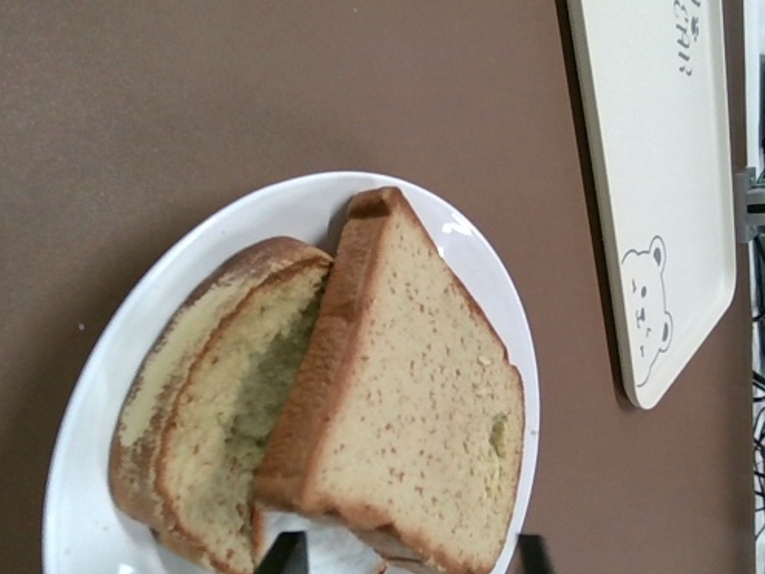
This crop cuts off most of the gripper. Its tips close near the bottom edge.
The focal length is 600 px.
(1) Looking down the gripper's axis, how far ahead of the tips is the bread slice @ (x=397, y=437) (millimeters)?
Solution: Approx. 47 millimeters.
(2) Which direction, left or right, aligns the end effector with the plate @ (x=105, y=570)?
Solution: For the plate @ (x=105, y=570), it's left.
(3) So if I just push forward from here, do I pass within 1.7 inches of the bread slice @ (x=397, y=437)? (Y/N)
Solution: Y
